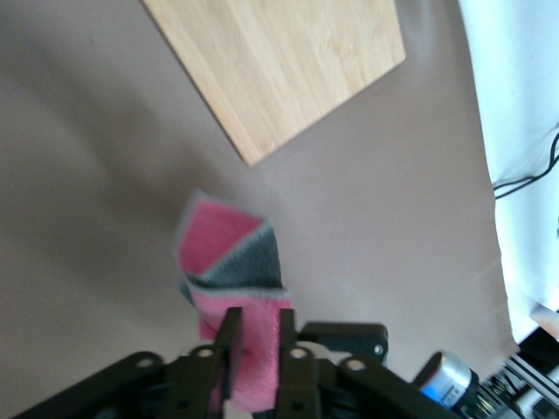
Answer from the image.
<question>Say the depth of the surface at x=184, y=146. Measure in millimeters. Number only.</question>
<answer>364</answer>
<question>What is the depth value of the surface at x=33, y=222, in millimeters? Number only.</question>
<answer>334</answer>
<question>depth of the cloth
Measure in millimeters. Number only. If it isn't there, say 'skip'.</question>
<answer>163</answer>
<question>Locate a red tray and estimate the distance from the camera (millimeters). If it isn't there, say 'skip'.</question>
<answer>skip</answer>
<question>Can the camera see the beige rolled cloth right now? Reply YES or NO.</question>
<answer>NO.</answer>
